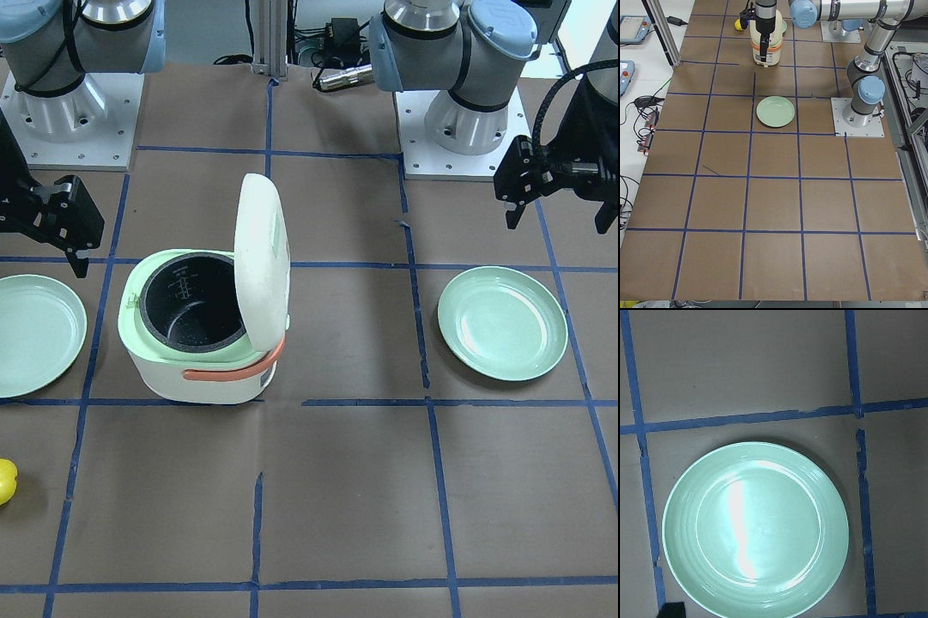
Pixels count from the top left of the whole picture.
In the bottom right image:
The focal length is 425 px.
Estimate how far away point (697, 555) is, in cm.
48.4
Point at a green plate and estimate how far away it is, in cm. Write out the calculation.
Position in the image: (754, 529)
Edge pixels: (661, 533), (848, 533)
Size in the image = 848 - 661 = 187 px
Real size: about 20.7 cm
Distance = focal length * real size / size in the image = 425 * 20.7 / 187 = 47.0 cm
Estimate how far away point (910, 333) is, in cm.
45.2
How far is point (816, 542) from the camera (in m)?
0.48
